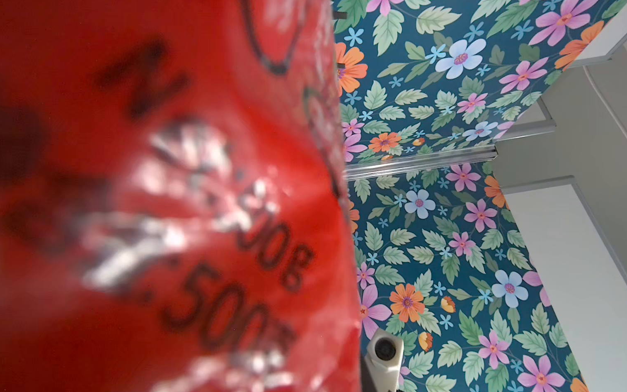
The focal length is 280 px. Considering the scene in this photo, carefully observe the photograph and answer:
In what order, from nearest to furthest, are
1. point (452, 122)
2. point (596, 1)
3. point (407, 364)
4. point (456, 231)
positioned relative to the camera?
1. point (596, 1)
2. point (407, 364)
3. point (452, 122)
4. point (456, 231)

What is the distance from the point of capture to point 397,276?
726 mm

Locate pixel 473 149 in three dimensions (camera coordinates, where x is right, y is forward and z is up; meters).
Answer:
(0.487, 0.822, 0.132)

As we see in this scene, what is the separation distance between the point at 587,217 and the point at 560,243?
5.15 inches

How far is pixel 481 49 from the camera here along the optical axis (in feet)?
1.636

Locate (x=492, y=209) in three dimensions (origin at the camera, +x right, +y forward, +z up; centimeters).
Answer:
(51.8, 77.2, -3.8)

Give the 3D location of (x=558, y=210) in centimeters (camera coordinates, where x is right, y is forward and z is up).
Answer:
(74.2, 79.9, -4.2)

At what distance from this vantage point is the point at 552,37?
485 mm

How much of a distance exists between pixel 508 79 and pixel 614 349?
68.2 centimetres

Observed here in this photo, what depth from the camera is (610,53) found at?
0.684 metres

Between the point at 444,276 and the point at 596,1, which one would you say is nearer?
the point at 596,1

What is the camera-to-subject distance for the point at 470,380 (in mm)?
625

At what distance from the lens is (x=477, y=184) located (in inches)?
31.64

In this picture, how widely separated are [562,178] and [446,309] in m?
0.574

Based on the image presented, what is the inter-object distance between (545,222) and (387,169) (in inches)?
19.39

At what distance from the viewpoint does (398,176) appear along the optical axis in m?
0.834

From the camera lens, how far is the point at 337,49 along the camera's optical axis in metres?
0.477

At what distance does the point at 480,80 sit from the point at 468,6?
184mm

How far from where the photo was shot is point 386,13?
42.6 centimetres

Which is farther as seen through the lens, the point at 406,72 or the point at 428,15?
the point at 406,72

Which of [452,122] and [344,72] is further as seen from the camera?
[452,122]

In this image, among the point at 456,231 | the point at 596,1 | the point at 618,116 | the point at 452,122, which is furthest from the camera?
the point at 618,116

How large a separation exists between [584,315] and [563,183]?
369mm
